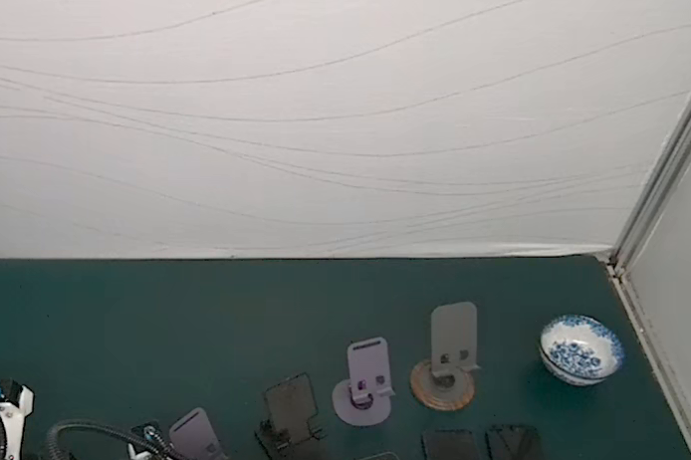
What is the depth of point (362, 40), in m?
0.978
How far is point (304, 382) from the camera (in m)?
0.942
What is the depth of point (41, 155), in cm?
110.6
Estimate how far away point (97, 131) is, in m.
1.073
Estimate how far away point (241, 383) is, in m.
0.911
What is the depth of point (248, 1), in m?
0.929
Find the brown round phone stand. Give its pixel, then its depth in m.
(446, 381), 1.073 m
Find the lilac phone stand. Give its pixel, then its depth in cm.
(363, 399), 102.3 cm
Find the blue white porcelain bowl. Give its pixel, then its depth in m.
(577, 349), 1.109 m
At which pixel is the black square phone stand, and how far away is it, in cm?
(275, 407), 93.7 cm
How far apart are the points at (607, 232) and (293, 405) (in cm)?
68.2
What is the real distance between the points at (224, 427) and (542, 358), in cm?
48.4
